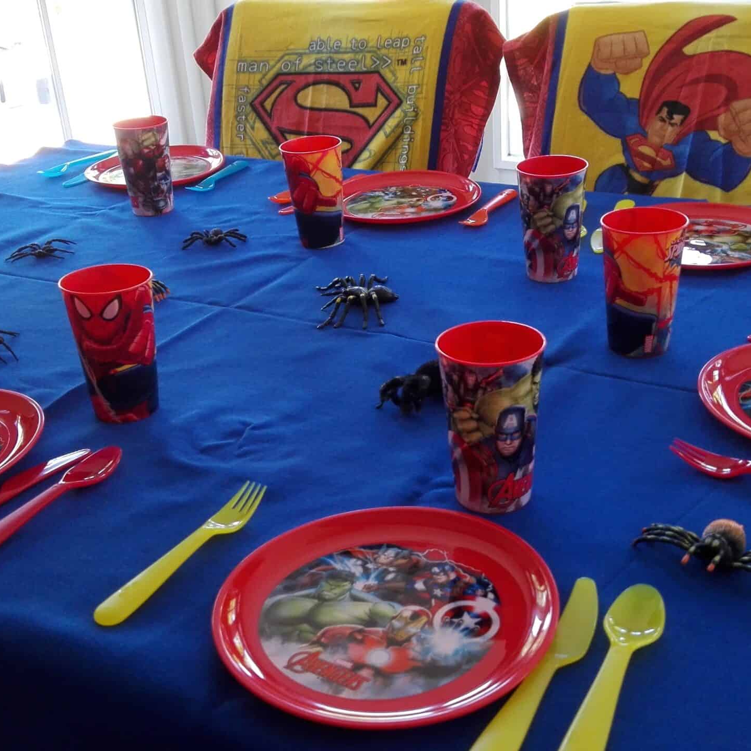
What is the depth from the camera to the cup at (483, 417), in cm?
72.4
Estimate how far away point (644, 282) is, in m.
0.863
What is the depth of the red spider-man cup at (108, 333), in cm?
84.7
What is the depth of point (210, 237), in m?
1.216
